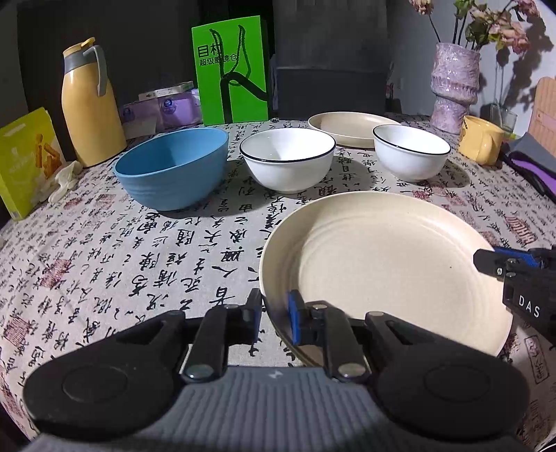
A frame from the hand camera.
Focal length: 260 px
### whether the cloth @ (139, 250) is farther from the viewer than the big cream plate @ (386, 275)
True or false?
true

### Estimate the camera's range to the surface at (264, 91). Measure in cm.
Measured from the camera, the surface at (264, 91) is 55.6 centimeters away.

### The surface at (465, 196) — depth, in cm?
From where the picture was taken, the surface at (465, 196) is about 29.8 centimeters away.

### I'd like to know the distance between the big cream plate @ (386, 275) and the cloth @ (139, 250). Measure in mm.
The distance from the big cream plate @ (386, 275) to the cloth @ (139, 250) is 243 millimeters.

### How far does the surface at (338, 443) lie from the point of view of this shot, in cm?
The surface at (338, 443) appears at a camera distance of 3.6 centimeters.

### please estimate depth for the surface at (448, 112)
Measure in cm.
Along the camera's viewing axis, the surface at (448, 112) is 51.0 centimeters out.

